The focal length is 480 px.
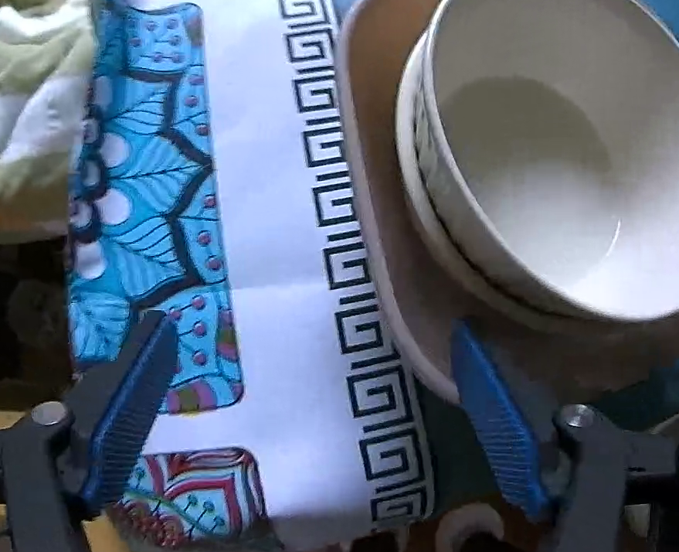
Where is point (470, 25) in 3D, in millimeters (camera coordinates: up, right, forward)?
(74, 41, 126)

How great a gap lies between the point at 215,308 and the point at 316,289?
3.9 centimetres

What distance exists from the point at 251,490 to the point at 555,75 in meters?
0.189

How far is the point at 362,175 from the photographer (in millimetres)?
123

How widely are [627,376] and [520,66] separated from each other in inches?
4.41

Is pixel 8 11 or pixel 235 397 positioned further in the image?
pixel 8 11

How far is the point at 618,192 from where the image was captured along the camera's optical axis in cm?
15.4

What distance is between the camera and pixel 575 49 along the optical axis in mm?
141

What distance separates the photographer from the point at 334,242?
18.2 centimetres

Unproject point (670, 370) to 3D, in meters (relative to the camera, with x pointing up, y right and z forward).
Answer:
(-0.052, 0.158, 0.186)

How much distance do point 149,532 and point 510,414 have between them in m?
0.149

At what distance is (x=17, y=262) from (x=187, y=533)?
801 millimetres

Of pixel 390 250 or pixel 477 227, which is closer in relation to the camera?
pixel 477 227

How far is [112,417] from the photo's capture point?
78 mm

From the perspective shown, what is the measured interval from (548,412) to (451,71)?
0.347 feet

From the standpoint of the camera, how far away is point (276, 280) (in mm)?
179

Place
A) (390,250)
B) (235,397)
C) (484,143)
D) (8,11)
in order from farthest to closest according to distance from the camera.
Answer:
(8,11), (235,397), (484,143), (390,250)

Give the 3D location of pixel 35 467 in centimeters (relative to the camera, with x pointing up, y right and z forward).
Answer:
(-3.3, -4.7, 6.1)

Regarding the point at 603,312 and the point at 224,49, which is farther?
the point at 224,49

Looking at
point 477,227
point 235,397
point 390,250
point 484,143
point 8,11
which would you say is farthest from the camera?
point 8,11

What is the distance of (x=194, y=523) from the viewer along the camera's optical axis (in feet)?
0.525

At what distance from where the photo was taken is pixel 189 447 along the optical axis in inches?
6.53

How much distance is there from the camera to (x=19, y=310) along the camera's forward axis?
2.434 feet
